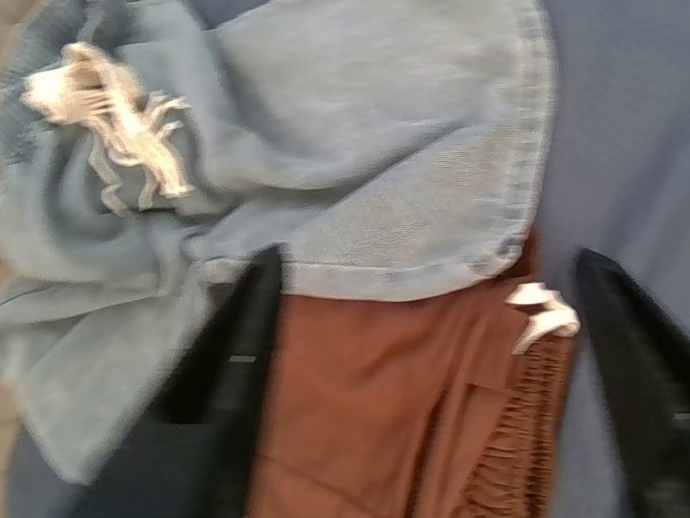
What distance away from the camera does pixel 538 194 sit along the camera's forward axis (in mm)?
293

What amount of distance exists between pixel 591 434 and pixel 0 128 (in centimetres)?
44.5

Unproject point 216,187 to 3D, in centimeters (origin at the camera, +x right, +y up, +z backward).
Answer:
(-9.2, 5.1, -39.3)

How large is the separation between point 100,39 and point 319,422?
0.341 meters

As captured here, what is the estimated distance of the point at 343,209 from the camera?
0.338m

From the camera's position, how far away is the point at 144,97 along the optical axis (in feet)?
1.295

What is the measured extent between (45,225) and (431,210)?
262 mm

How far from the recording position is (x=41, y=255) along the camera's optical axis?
1.260 feet

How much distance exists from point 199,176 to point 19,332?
236mm

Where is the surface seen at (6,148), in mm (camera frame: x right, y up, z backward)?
(-244, 79, -403)

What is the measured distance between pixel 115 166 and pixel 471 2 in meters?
0.267

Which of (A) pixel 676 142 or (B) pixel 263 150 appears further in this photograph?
(B) pixel 263 150

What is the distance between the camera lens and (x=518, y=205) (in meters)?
0.287

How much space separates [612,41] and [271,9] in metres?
0.250

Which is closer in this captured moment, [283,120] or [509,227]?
[509,227]

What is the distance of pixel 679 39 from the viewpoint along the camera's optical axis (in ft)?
0.875

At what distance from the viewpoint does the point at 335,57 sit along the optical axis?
0.371m

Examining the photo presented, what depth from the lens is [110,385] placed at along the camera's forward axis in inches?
17.55

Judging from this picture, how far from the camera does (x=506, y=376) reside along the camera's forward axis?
0.265 metres

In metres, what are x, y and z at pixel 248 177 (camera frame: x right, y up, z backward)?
(-0.066, 0.056, -0.377)

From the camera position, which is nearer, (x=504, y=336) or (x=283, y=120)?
(x=504, y=336)
